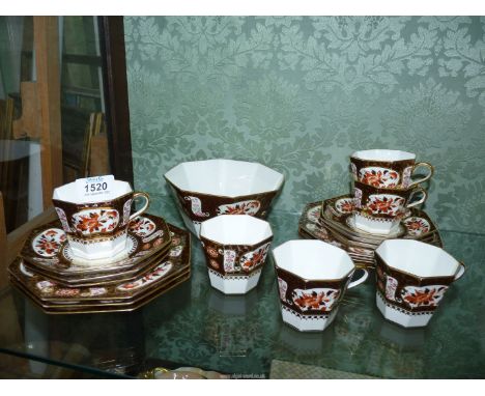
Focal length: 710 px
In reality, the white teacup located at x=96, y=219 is 7.7 centimeters wide.
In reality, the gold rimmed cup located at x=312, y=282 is 7.7 centimeters wide.
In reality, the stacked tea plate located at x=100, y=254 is 17.6 centimeters wide.
